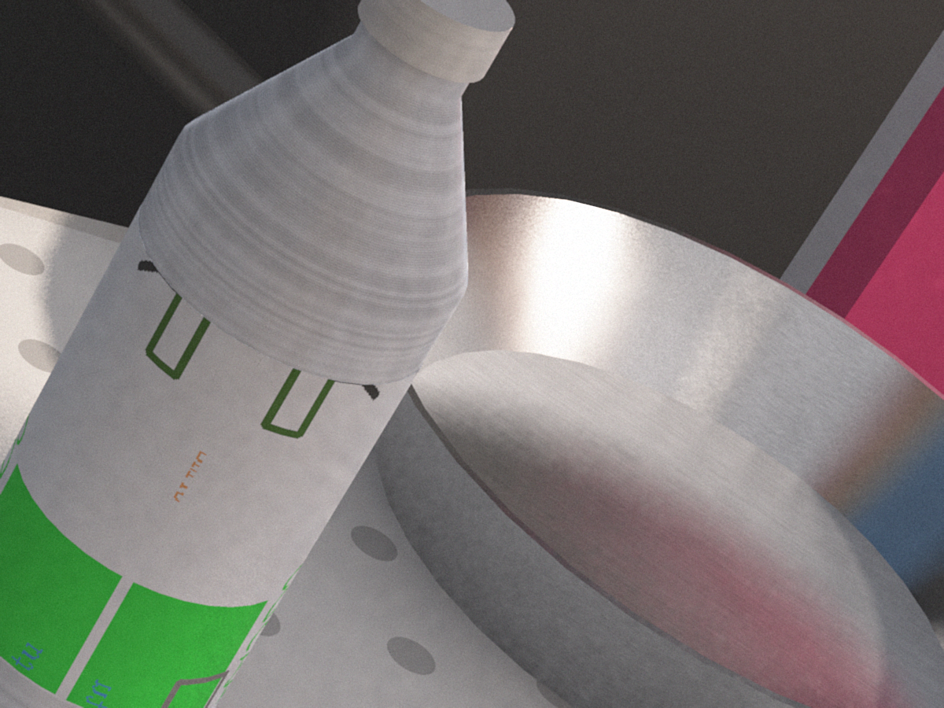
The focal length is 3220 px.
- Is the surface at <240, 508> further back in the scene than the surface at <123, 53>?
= no
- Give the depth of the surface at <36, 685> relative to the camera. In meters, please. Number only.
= 0.71
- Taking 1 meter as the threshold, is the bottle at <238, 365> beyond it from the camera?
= no
